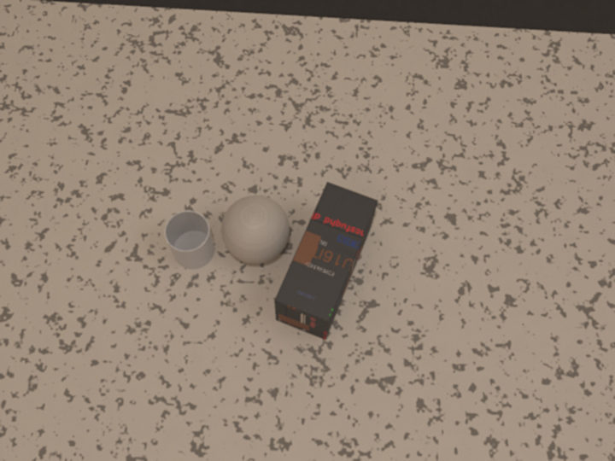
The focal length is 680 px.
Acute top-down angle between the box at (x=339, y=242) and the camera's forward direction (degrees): 19 degrees
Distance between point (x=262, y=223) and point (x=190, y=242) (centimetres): 9.8 centimetres
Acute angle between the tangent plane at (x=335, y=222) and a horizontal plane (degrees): 0 degrees
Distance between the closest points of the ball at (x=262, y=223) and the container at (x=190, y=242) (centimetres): 1.0 centimetres
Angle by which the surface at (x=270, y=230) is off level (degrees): 38 degrees
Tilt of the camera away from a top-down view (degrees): 23 degrees
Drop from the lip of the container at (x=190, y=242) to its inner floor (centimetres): 4.6 centimetres
